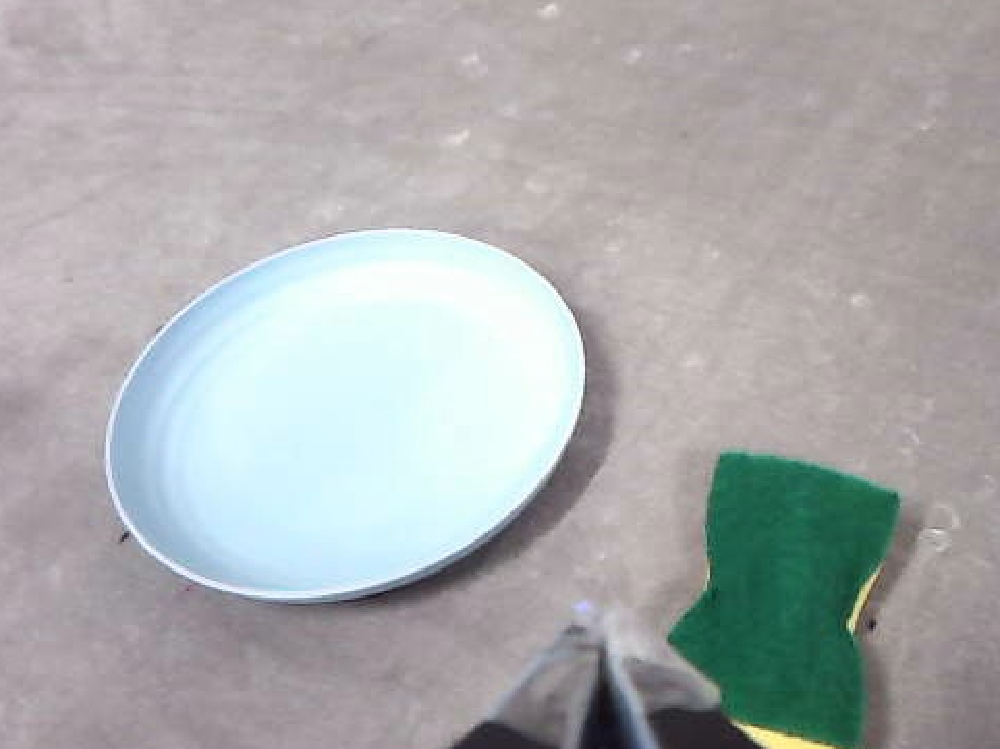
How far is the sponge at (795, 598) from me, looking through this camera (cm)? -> 30.7cm, roughly.
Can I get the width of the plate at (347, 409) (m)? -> It's about 0.198m across.
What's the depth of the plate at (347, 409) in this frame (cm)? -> It's about 41.4cm away.
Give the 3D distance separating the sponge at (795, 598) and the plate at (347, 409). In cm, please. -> About 21.7cm.
